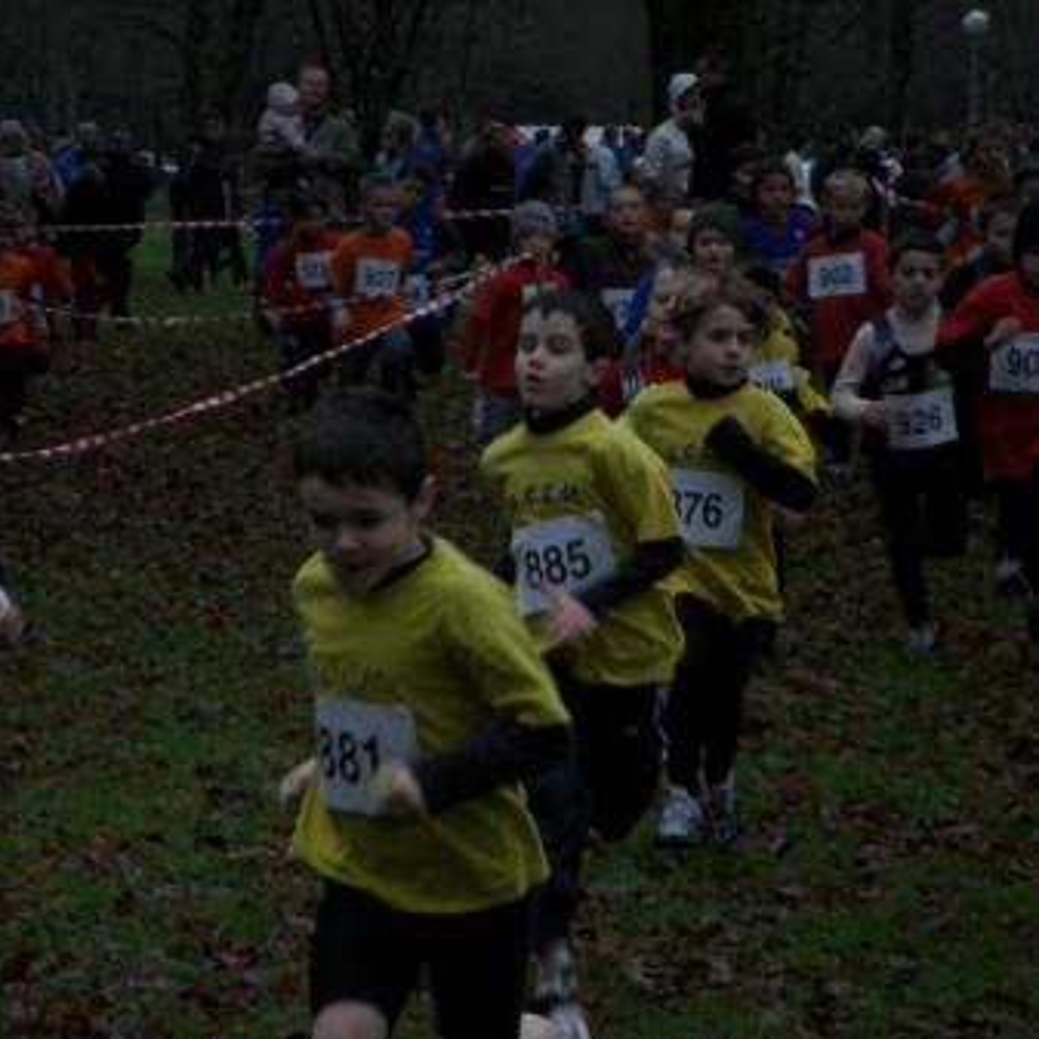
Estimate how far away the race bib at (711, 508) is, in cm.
768.8
